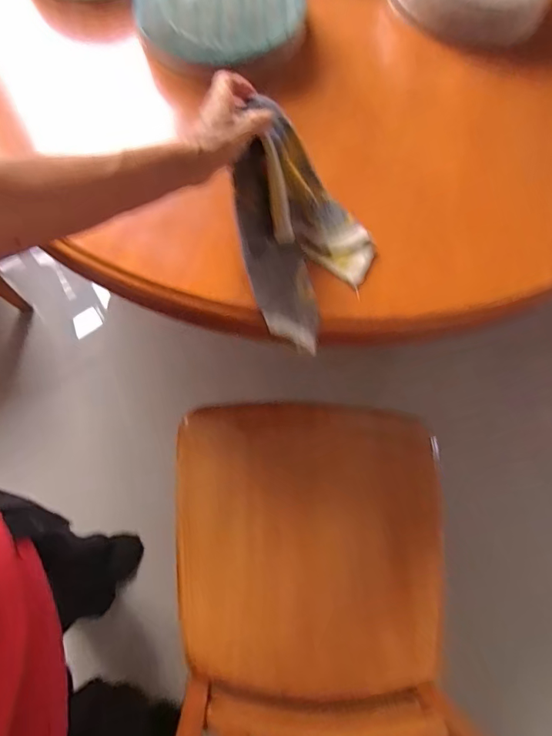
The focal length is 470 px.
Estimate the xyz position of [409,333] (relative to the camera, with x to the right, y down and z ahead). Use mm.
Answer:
(151, -43, 567)

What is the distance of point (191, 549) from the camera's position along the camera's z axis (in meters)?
0.768

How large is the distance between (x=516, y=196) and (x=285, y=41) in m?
0.378

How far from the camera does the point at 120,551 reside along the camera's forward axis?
1050 mm

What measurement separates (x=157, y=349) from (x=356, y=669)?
0.938 m

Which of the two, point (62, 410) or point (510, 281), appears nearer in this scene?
point (510, 281)

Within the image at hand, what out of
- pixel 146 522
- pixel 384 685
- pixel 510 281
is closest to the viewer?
pixel 510 281

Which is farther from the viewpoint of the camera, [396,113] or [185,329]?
[185,329]

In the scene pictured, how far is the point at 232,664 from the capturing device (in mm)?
712

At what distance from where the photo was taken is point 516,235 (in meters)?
0.618

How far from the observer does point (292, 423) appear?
32.34 inches

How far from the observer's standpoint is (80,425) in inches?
53.29

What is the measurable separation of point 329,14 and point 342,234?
43.4cm

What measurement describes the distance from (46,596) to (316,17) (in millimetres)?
845

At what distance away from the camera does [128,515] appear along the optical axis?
50.76 inches

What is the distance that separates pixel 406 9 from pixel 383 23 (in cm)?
3.5

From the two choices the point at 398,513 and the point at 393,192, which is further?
the point at 398,513

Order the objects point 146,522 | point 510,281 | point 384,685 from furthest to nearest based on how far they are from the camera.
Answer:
point 146,522 > point 384,685 > point 510,281

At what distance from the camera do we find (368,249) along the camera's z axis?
556 mm

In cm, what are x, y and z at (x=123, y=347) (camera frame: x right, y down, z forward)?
(-46.2, -6.4, 138.0)

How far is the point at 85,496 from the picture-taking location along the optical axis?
4.266 ft

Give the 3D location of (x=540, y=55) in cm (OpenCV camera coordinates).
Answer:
(40.6, -48.5, 72.7)

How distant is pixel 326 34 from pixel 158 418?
3.423 feet
